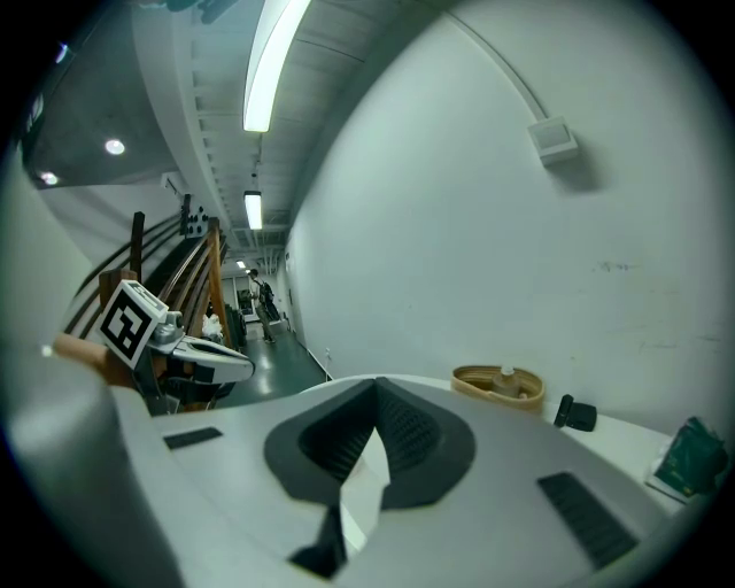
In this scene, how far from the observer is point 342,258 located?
1.124 meters

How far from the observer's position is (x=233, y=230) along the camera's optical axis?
9.321 ft

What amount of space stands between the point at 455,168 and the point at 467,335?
1.604 feet

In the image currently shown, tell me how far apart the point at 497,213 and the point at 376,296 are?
2.002 feet

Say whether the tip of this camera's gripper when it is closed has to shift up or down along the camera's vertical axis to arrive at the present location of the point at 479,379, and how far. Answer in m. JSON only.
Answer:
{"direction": "down", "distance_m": 0.171}

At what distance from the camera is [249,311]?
4169mm

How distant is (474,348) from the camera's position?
1.440ft

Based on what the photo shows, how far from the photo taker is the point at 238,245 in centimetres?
364.6

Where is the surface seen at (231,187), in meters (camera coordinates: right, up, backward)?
(-1.969, 1.495, -1.848)

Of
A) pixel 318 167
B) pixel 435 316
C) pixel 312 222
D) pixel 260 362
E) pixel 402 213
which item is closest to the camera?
pixel 435 316

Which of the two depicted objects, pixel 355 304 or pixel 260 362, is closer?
pixel 355 304

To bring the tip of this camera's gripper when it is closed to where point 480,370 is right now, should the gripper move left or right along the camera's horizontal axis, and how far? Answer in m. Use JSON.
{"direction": "right", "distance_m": 0.297}

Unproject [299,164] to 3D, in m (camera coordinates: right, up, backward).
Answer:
(-0.884, 1.599, -1.786)

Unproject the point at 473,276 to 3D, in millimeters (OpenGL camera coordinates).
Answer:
(279, 45, -427)

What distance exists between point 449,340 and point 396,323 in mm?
260

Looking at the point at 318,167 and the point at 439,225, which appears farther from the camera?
the point at 318,167

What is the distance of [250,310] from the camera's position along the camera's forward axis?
13.712ft

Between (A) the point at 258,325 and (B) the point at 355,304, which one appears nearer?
(B) the point at 355,304

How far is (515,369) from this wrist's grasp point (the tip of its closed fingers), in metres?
0.442

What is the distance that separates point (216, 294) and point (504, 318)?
3.287 metres

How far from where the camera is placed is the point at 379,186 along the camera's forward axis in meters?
0.711

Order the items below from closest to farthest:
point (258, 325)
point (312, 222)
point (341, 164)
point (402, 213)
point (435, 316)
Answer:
1. point (435, 316)
2. point (402, 213)
3. point (341, 164)
4. point (312, 222)
5. point (258, 325)

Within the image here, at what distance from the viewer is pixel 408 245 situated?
0.619 metres

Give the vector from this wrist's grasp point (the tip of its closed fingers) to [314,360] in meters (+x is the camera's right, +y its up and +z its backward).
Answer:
(-0.841, -0.962, -2.356)

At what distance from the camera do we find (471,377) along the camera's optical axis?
391mm

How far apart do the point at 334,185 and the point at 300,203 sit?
1.301 meters

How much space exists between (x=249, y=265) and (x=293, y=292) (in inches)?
84.79
